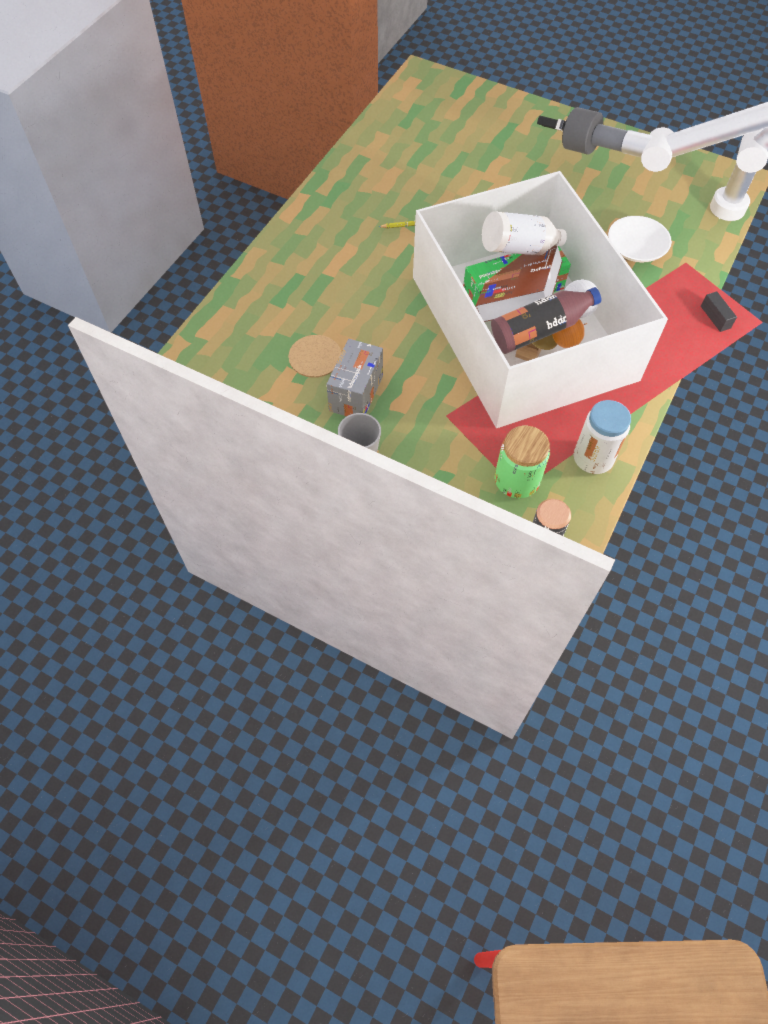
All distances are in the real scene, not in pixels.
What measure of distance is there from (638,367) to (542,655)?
554 millimetres

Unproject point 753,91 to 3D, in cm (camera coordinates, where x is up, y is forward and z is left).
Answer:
(160.8, 315.4, -141.3)

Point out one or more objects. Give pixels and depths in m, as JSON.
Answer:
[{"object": "bottle", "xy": [542, 318], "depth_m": 1.395}, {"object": "book", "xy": [519, 284], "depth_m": 1.515}]

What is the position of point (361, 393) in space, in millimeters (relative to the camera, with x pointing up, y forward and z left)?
(207, 1441, 39)

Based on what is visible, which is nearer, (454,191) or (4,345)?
(454,191)

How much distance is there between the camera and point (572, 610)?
1279mm

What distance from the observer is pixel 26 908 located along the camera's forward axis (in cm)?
179.0

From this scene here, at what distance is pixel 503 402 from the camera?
4.717 feet

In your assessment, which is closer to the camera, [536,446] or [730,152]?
[536,446]

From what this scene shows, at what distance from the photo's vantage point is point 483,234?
153.4 cm

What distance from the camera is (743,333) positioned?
161.5cm

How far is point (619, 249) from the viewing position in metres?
1.716

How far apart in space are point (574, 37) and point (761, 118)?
6.932 feet

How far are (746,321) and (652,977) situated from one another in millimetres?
1200

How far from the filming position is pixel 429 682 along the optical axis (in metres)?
1.929

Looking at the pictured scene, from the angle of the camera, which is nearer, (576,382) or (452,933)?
(576,382)

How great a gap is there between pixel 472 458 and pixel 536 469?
0.156 m

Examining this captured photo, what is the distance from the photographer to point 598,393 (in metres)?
1.539
